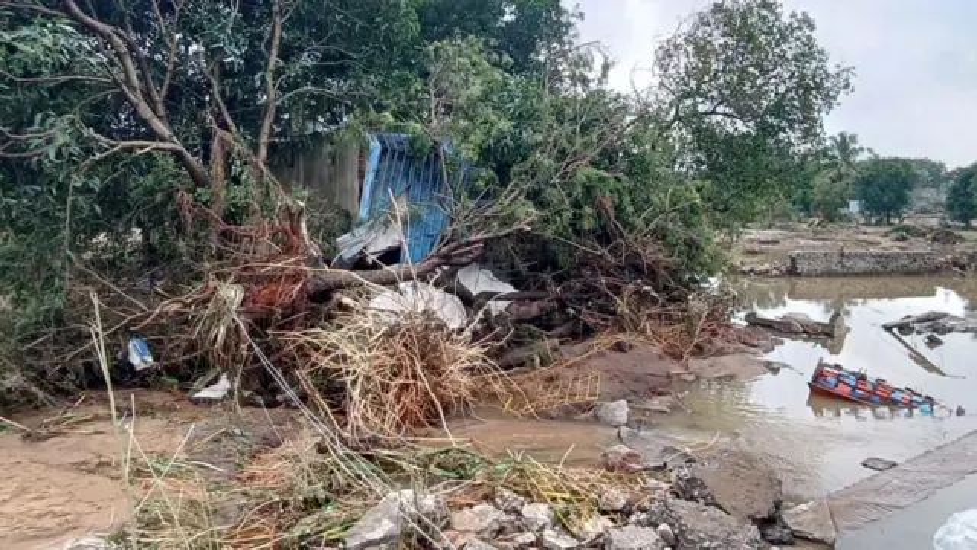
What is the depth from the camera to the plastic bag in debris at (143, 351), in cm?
677.0
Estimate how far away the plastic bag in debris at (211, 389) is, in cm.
643.2
